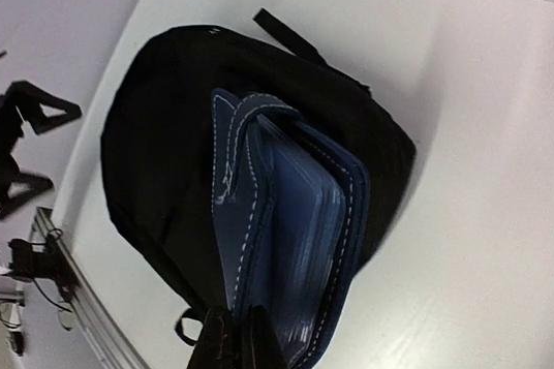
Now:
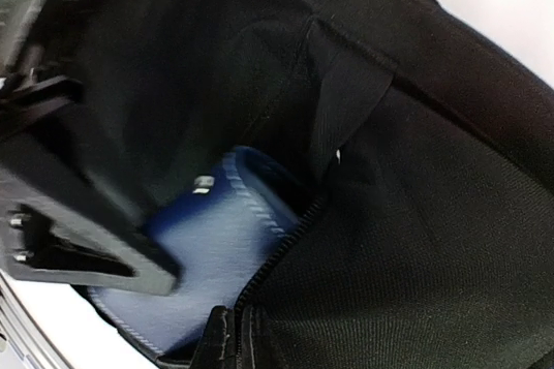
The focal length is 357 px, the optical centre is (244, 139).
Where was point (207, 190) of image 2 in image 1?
moved
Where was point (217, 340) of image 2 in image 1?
on the gripper
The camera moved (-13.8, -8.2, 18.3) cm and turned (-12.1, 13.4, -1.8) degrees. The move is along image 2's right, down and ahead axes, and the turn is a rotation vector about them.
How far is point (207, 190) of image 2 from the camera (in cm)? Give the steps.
Same point in image 1: it moved, so can't triangulate
Estimated depth: about 12.1 cm
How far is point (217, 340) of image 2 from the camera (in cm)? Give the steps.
Same point in image 1: it moves with the camera, so can't triangulate
Estimated depth: about 7.3 cm
